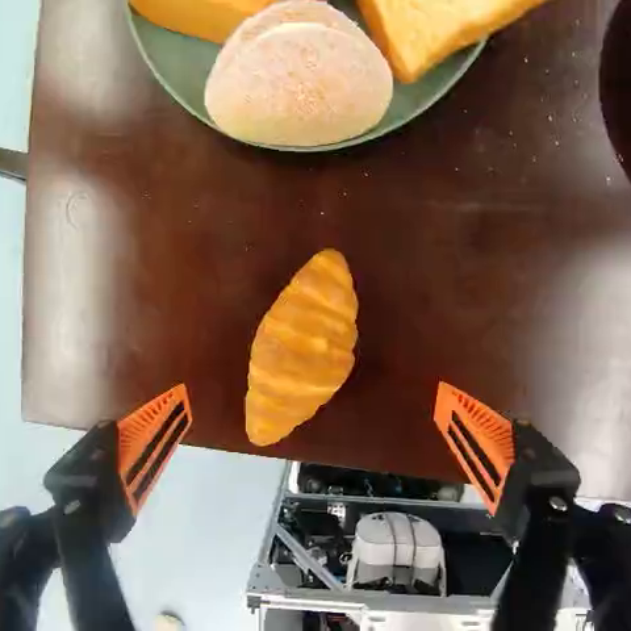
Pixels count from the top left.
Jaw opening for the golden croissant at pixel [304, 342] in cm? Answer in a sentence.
In reality, the golden croissant at pixel [304, 342] is 6.6 cm wide.
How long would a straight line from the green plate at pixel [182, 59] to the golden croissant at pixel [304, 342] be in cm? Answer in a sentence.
Measured point to point, the green plate at pixel [182, 59] and the golden croissant at pixel [304, 342] are 22.0 cm apart.
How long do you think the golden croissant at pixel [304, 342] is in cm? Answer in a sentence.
Measured end to end, the golden croissant at pixel [304, 342] is approximately 11.9 cm.
